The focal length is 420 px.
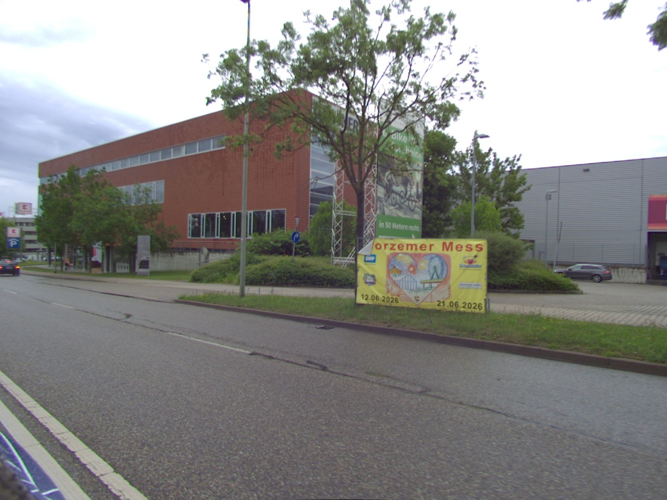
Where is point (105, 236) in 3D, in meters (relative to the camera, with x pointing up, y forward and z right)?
(1.08, 35.38, -19.02)

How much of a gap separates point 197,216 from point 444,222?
88.3ft

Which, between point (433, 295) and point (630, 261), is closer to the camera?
point (433, 295)

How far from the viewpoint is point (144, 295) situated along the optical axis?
64.3ft

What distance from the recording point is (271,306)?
1254 cm

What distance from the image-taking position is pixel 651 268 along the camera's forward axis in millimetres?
45988

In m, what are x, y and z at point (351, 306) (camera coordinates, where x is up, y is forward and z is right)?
(-1.52, 11.39, 0.51)

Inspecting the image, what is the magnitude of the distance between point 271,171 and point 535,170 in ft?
106

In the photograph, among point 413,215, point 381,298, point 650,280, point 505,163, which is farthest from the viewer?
point 650,280

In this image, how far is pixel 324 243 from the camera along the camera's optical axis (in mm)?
27073

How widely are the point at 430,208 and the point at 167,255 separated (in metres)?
29.5

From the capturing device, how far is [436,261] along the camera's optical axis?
1033cm

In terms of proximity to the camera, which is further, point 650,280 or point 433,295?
point 650,280

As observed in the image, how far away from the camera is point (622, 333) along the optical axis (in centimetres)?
717

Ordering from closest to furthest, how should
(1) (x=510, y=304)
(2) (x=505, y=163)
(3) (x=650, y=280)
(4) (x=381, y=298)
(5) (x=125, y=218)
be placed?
(4) (x=381, y=298) → (1) (x=510, y=304) → (2) (x=505, y=163) → (5) (x=125, y=218) → (3) (x=650, y=280)

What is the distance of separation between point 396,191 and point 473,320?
13755 mm

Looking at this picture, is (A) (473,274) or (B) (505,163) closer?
(A) (473,274)

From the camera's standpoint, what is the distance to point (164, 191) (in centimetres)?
4860

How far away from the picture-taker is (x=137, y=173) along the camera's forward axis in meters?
52.6

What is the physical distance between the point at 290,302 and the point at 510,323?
7.00 m

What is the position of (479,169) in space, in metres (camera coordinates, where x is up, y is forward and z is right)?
(5.96, 31.29, 11.10)

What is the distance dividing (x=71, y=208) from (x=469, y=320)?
43271 mm

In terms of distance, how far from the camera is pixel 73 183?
43420mm
